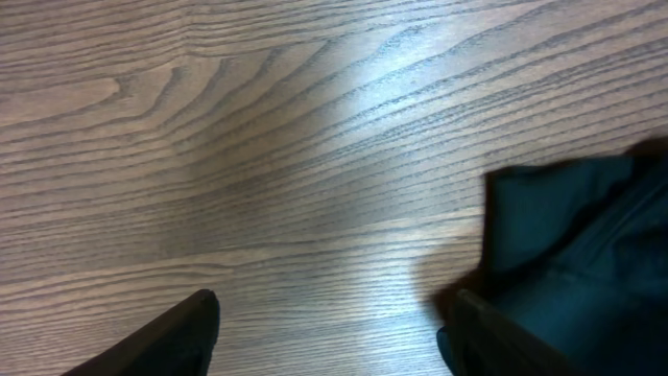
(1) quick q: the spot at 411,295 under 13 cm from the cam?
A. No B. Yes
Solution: A
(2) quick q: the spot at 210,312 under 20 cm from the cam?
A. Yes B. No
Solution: A
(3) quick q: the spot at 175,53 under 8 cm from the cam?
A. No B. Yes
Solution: A
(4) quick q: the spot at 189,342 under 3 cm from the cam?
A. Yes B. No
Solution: B
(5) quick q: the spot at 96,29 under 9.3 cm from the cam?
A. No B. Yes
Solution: A
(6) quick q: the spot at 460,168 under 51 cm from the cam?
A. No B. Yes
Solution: B
